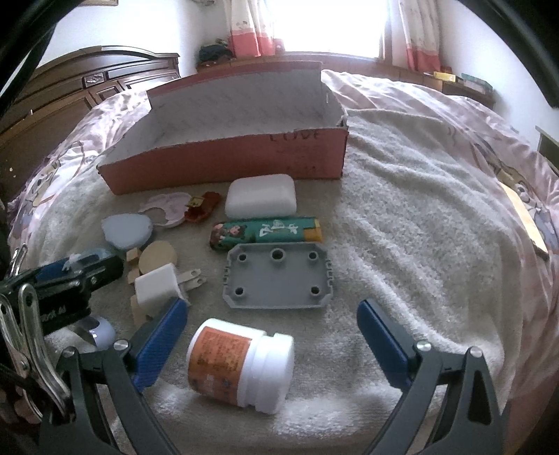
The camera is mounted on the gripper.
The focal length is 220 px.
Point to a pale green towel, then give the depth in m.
Not in this picture.
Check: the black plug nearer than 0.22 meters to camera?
Black plug not visible.
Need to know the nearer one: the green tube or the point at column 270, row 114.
The green tube.
